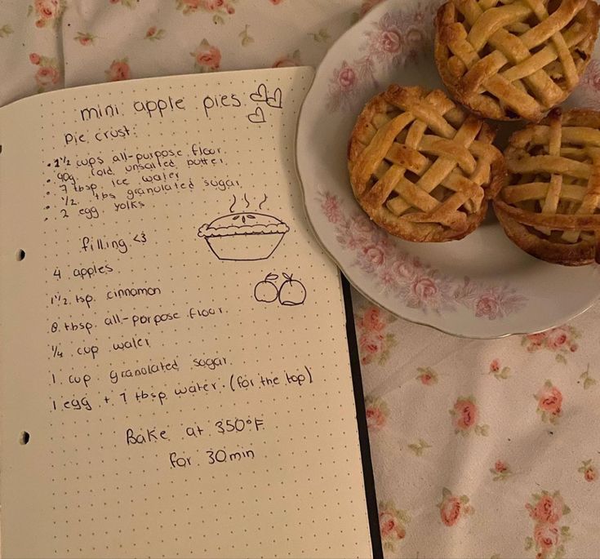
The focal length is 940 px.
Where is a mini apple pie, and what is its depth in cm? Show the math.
Pixel: (423, 165)
Endpoints: (367, 103), (477, 225)
Size in the image = √((477 − 367)² + (225 − 103)²) = 164 px
True size ≈ 7.0 cm
Distance = focal length × true size ÷ size in the image = 940 × 7.0 ÷ 164 = 40.1 cm
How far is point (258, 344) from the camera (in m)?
0.409
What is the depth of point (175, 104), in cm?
42.8
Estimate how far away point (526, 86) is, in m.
0.402
